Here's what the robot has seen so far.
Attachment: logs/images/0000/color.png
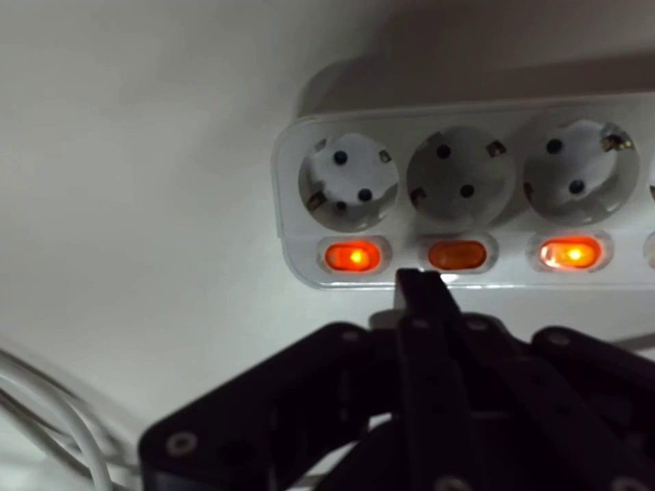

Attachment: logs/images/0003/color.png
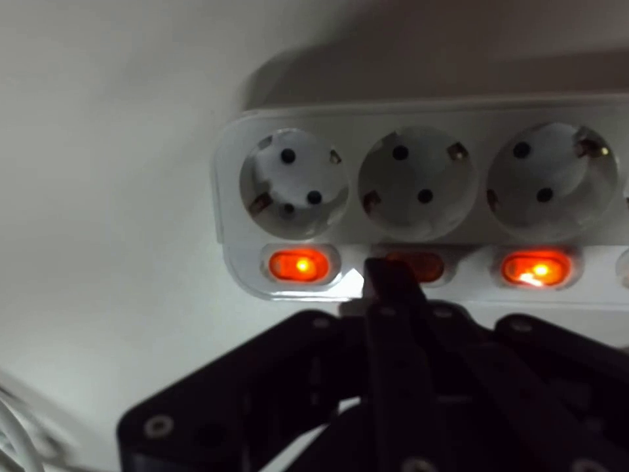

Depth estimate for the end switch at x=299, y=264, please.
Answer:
The camera is 0.179m from the end switch at x=299, y=264.
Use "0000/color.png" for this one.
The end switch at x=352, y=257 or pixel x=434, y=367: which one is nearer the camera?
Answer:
Pixel x=434, y=367 is closest.
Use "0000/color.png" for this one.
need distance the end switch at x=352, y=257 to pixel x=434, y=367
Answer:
Looks like 0.106m.
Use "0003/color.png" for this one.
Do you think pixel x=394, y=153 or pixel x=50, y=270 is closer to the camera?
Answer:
Pixel x=394, y=153 is nearer.
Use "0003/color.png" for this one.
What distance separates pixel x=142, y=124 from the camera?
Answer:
It's 0.205m away.
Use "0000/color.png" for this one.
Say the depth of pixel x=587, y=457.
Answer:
Maybe 0.074m.
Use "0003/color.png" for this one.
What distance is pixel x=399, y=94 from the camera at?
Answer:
It's 0.193m away.
